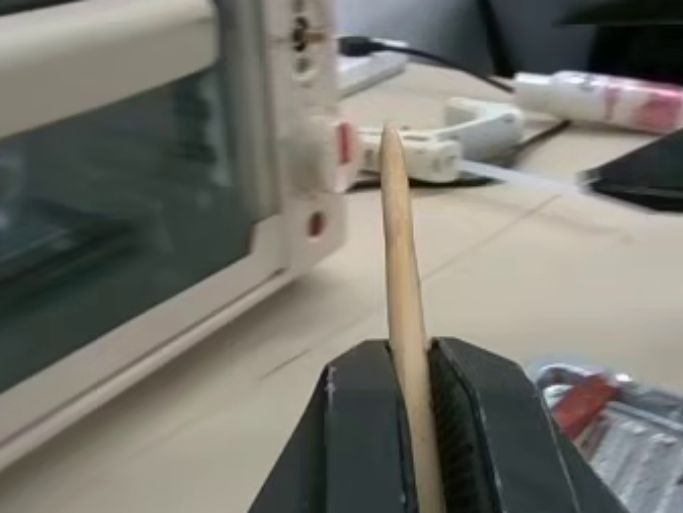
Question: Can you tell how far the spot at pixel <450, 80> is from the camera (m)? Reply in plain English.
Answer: From the viewpoint of this photo, the spot at pixel <450, 80> is 0.832 meters away.

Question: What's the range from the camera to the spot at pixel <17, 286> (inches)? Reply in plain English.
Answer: The range from the camera to the spot at pixel <17, 286> is 10.7 inches.

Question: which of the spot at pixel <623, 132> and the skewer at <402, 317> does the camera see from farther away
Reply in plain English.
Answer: Of the spot at pixel <623, 132> and the skewer at <402, 317>, the more remote from the camera is the spot at pixel <623, 132>.

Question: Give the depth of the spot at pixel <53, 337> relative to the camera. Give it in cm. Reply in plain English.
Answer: The z-distance from the camera to the spot at pixel <53, 337> is 28.7 centimeters.

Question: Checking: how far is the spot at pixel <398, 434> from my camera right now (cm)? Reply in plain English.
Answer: From where the picture was taken, the spot at pixel <398, 434> is about 7.3 centimeters away.

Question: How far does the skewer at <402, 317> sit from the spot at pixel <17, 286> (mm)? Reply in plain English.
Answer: The 3D distance between the spot at pixel <17, 286> and the skewer at <402, 317> comes to 208 millimeters.

